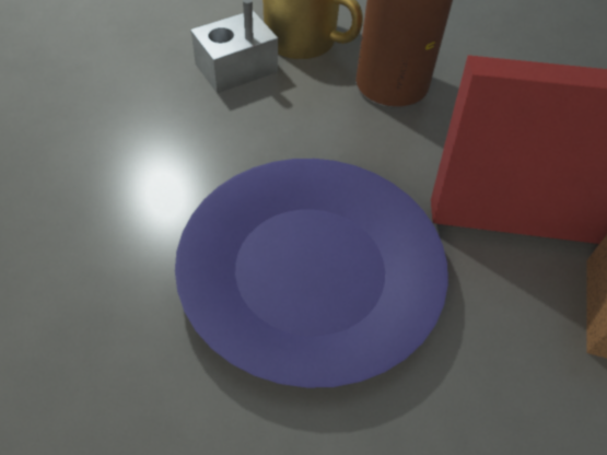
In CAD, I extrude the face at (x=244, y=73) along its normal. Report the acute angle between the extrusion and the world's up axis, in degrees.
90 deg.

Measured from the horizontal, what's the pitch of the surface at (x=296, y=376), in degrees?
17 deg.

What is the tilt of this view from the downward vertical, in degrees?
37 deg.

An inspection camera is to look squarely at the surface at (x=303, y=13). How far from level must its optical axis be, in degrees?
1 deg.

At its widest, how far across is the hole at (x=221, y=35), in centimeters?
2 centimeters.

